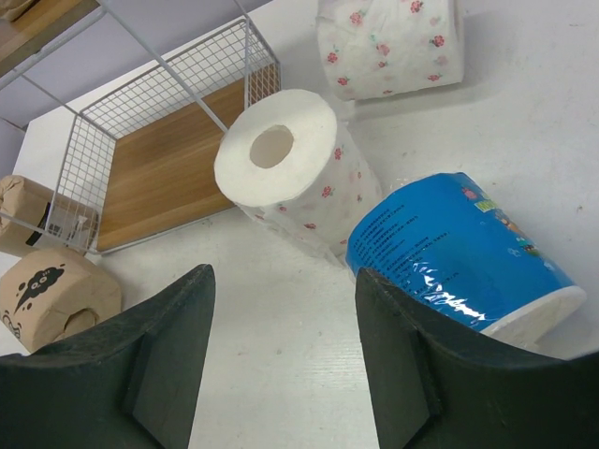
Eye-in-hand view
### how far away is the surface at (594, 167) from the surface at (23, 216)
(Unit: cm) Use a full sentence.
From the surface at (23, 216) to the surface at (594, 167) it is 60.6 centimetres.

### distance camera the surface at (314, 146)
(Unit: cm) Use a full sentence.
The z-distance from the camera to the surface at (314, 146) is 30.0 centimetres.

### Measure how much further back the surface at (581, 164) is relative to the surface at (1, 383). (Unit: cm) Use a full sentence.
Taking the surface at (1, 383) as the reference, the surface at (581, 164) is farther away by 27.5 centimetres.

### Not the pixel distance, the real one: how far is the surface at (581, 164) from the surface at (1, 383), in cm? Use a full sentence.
The estimated distance from the surface at (1, 383) to the surface at (581, 164) is 37.9 centimetres.

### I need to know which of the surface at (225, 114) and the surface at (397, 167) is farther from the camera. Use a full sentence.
Measured from the camera, the farther of the surface at (225, 114) and the surface at (397, 167) is the surface at (225, 114).

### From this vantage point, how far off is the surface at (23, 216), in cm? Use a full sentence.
Relative to the camera, the surface at (23, 216) sits at a depth of 50.1 centimetres.

